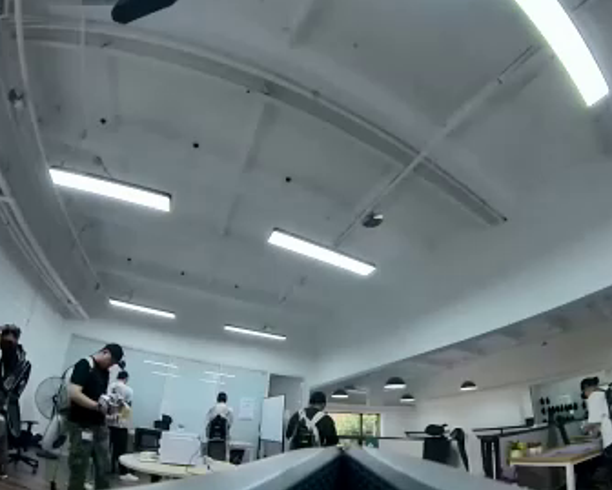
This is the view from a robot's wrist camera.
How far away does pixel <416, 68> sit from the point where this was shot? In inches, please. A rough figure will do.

77 inches

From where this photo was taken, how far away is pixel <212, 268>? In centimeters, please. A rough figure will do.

507 centimeters

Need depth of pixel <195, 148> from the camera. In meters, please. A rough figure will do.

3.02 meters

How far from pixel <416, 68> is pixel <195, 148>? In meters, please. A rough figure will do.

2.28 meters

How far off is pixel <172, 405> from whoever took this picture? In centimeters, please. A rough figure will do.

494 centimeters

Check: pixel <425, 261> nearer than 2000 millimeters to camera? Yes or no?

no

